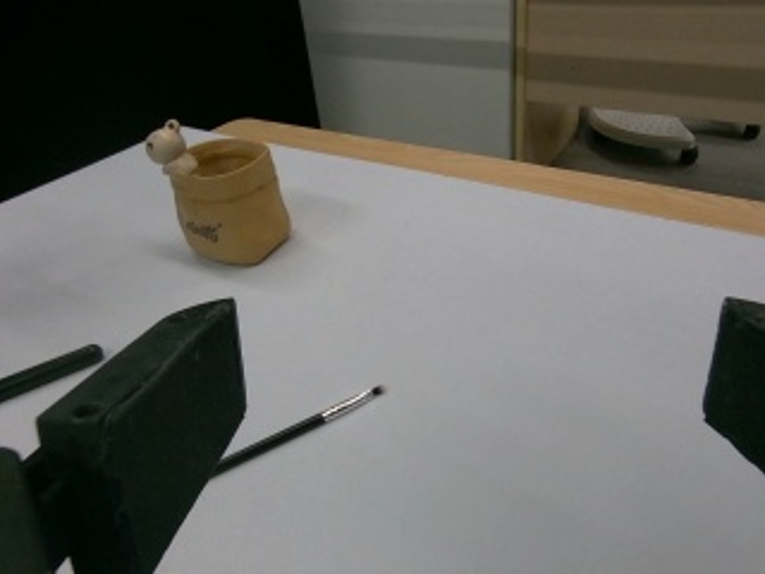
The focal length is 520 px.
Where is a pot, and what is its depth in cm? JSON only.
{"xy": [230, 199], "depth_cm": 36.8}
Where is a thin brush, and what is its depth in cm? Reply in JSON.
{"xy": [300, 429], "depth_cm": 27.0}
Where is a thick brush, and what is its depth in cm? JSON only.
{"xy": [10, 383], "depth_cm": 30.6}
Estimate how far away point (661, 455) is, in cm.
24.4
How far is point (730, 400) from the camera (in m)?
0.090
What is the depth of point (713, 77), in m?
1.251
